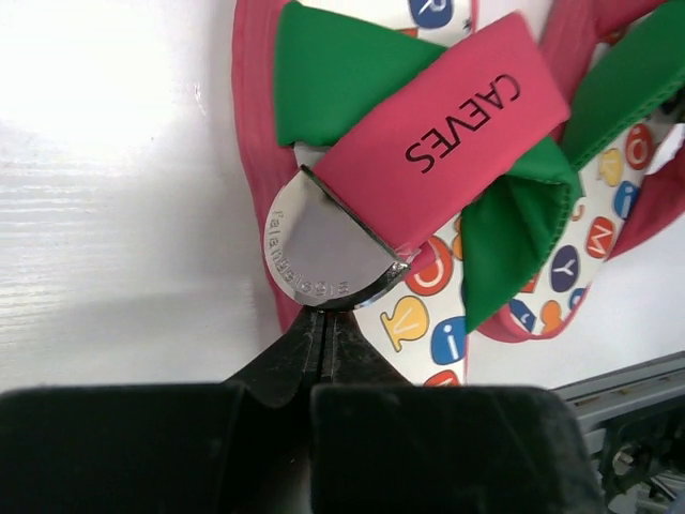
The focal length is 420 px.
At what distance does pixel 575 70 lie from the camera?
20.9cm

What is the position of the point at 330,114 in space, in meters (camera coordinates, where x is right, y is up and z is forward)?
(-0.005, 0.049, 0.137)

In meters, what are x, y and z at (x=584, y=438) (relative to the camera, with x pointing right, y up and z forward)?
(0.198, -0.145, 0.342)

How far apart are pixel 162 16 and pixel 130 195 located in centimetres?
6.9

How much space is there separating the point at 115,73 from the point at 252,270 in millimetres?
94

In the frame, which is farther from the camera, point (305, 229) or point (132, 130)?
point (132, 130)

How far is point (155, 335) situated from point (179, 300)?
0.018m

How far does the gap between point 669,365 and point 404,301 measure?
338 millimetres

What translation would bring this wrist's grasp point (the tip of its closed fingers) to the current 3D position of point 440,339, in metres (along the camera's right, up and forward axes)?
(0.048, -0.018, 0.035)

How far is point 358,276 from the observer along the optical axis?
0.118 m

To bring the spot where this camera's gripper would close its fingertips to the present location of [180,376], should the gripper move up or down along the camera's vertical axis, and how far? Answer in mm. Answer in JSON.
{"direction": "down", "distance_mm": 36}

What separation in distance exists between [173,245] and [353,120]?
0.095 m

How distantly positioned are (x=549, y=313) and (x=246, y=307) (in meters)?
0.161

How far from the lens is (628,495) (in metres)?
0.383

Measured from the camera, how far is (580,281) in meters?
0.234

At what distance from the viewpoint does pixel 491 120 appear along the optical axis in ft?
0.417

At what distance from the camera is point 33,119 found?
0.149 meters

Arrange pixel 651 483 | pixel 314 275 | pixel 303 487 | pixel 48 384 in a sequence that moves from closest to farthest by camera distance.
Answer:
pixel 303 487 → pixel 314 275 → pixel 48 384 → pixel 651 483

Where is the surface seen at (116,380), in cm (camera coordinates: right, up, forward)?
(-10.0, -5.1, 18.0)

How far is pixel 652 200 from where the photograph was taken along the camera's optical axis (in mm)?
228

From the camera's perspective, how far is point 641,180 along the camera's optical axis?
0.788 feet

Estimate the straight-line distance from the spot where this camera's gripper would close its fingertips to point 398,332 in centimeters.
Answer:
4.1

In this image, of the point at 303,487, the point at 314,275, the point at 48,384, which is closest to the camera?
the point at 303,487

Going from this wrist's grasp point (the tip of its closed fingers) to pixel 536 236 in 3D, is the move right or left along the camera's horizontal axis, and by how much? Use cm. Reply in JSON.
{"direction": "right", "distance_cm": 7.9}

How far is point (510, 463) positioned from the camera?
30 mm

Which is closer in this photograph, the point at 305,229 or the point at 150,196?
the point at 305,229
